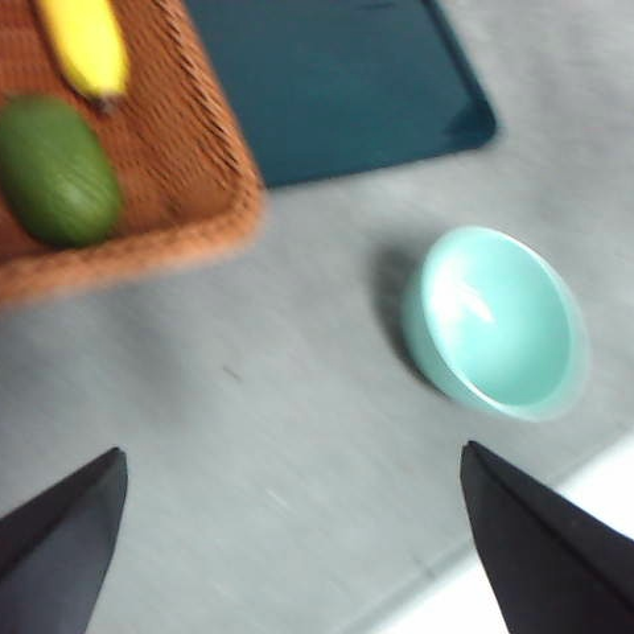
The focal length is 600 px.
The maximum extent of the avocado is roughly 8 cm.
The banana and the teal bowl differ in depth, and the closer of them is the banana.
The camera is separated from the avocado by 28 cm.
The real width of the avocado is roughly 5 cm.
